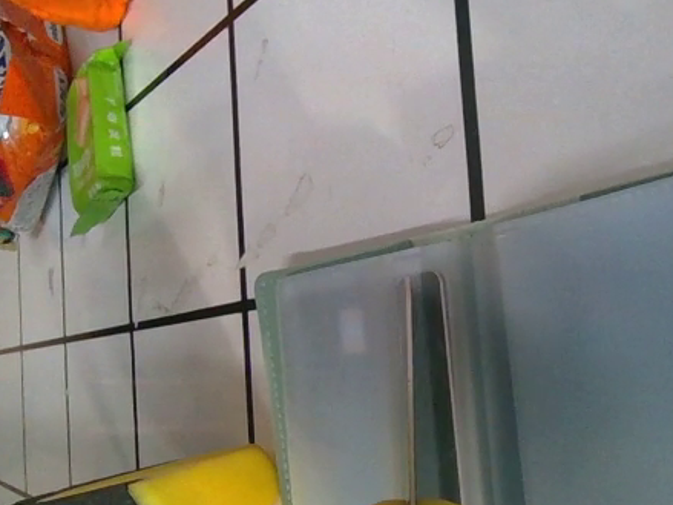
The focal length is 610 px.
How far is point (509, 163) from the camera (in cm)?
12.6
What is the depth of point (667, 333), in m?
0.094
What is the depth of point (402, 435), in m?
0.132
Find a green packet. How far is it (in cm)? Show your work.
Location: (100, 149)
Edge pixels: (95, 52), (103, 221)
Size in the image = sqrt((103 - 95)**2 + (221 - 52)**2) = 169 px
Real size ~ 7.4 cm
Distance = focal length * real size / size in the image = 610 * 7.4 / 169 = 26.7 cm
